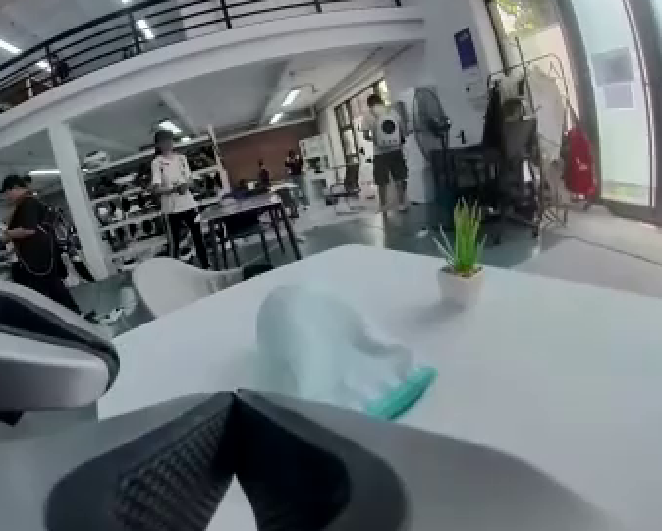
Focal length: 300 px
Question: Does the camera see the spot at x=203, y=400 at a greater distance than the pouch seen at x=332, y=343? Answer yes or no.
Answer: no

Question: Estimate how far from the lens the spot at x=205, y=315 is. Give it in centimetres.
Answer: 47.5

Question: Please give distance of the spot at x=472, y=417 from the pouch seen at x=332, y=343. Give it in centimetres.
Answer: 14.5

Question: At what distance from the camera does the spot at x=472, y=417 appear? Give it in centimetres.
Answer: 24.6

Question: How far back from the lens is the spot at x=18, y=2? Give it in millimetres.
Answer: 1505

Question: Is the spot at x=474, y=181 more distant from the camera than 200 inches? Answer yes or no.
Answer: no

